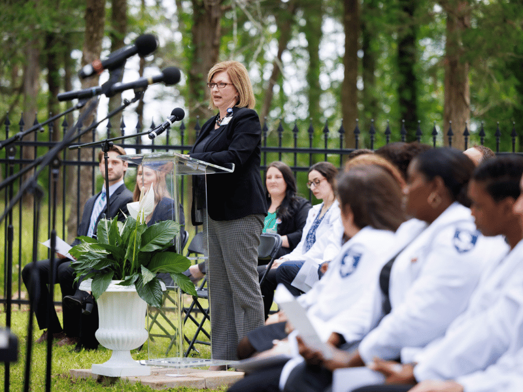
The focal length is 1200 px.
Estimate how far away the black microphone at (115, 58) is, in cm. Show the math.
Edges: (79, 77), (156, 39)
Actual span across the line of sight ~ 37.0 cm
Span in pixels = sqrt((156 - 79)**2 + (77 - 39)**2) = 86 px
Distance from the camera = focal length * actual span / span in pixels = 1200 * 37.0 / 86 = 516.3 cm
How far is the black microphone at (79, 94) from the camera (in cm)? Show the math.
Edges: (57, 99), (102, 90)
Actual span across the line of sight ~ 19.4 cm
Span in pixels = sqrt((102 - 57)**2 + (99 - 90)**2) = 46 px
Distance from the camera = focal length * actual span / span in pixels = 1200 * 19.4 / 46 = 506.1 cm
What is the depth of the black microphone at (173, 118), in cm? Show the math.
Edges: (152, 139), (183, 109)
Actual span across the line of sight ~ 27.7 cm
Span in pixels = sqrt((183 - 152)**2 + (139 - 109)**2) = 43 px
Distance from the camera = focal length * actual span / span in pixels = 1200 * 27.7 / 43 = 773.0 cm
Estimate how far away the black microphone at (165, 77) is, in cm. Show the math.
Edges: (110, 91), (180, 73)
Actual span across the line of sight ~ 31.1 cm
Span in pixels = sqrt((180 - 110)**2 + (91 - 73)**2) = 72 px
Distance from the camera = focal length * actual span / span in pixels = 1200 * 31.1 / 72 = 518.3 cm
